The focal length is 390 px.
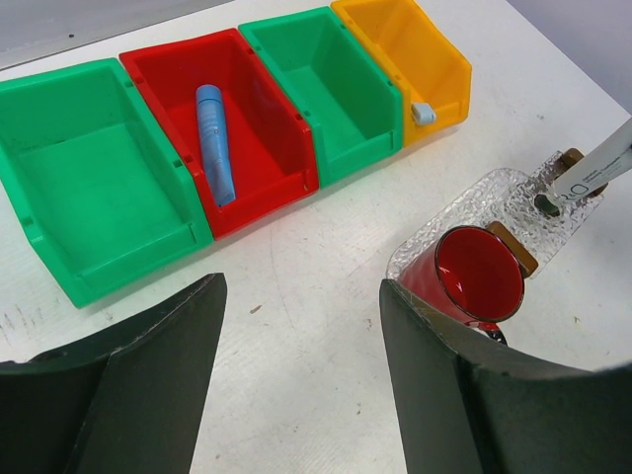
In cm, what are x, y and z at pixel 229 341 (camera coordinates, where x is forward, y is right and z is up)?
(34.8, -7.6, -8.9)

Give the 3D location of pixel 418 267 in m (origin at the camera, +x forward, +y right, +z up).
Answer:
(0.359, 0.096, -0.024)

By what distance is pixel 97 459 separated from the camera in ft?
0.226

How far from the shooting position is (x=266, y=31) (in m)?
0.407

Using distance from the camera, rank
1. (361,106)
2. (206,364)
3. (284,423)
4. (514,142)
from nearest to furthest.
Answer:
1. (206,364)
2. (284,423)
3. (361,106)
4. (514,142)

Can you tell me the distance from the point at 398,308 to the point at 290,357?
25.7 cm

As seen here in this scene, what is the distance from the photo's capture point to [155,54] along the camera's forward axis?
1.151ft

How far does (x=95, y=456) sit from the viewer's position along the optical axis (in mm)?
68

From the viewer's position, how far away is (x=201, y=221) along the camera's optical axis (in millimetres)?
334

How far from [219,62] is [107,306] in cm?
26.5

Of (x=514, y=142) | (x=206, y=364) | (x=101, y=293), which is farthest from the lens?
(x=514, y=142)

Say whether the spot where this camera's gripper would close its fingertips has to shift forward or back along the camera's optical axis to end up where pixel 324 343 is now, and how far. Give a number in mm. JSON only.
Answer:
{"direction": "forward", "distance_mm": 219}

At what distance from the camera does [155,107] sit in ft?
1.078

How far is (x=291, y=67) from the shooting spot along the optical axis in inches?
18.90

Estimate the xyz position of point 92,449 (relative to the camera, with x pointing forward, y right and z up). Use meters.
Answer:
(0.067, -0.038, -0.036)

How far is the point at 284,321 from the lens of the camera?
1.204 ft

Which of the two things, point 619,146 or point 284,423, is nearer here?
point 284,423

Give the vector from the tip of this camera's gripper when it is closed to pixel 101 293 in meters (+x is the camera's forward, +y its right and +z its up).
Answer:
(0.157, -0.164, -0.024)

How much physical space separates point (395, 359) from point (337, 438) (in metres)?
0.257

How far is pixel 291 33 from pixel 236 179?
0.178 m

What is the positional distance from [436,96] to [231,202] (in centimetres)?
32.7

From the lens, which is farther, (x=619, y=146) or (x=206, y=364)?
(x=619, y=146)

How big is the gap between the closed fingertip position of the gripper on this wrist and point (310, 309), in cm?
23.4

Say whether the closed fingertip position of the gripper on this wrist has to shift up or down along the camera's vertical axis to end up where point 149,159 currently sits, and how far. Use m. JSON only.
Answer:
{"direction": "up", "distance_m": 0.095}

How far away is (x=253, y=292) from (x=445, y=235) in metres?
0.184

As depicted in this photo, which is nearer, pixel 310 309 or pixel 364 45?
pixel 310 309

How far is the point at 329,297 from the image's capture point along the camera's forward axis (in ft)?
1.272
